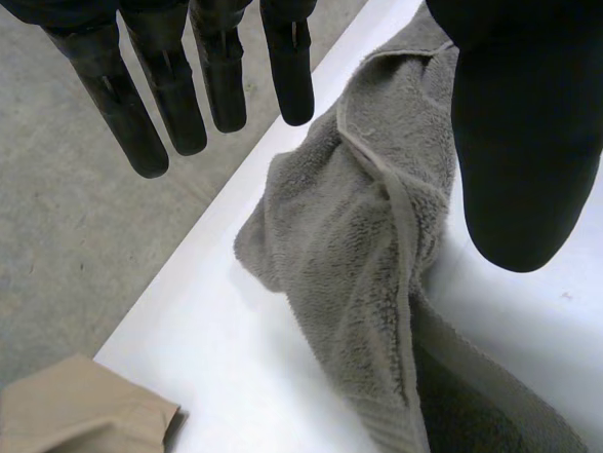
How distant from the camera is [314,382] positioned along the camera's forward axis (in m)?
0.24

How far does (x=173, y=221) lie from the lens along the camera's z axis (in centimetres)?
67.8

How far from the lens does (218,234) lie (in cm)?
55.1

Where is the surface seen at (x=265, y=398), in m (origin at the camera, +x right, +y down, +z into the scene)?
(-0.024, 0.113, 0.262)

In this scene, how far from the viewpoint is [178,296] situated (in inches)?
19.78

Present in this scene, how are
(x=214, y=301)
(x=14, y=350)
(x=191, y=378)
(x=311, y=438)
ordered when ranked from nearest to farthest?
(x=311, y=438) < (x=191, y=378) < (x=214, y=301) < (x=14, y=350)

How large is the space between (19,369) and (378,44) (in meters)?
0.70

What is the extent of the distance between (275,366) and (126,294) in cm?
45.1

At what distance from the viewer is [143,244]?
65.3 centimetres

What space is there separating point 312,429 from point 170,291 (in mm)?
376

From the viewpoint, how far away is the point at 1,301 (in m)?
0.56

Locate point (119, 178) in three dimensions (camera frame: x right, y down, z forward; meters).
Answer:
(-0.289, -0.077, 0.632)

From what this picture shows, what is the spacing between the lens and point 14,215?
22.07 inches

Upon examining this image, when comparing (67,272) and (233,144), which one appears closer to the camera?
(67,272)

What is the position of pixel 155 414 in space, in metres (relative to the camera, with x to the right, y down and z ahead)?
(-0.107, 0.138, 0.289)

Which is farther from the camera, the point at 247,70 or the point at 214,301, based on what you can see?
the point at 247,70

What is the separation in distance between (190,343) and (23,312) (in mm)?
345

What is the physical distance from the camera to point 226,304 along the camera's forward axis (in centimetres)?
38.9

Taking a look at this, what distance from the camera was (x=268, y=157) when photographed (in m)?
0.62

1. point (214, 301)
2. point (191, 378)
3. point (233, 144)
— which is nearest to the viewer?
point (191, 378)

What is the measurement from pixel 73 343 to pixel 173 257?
0.20m

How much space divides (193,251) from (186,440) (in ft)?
1.10

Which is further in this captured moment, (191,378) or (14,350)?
(14,350)
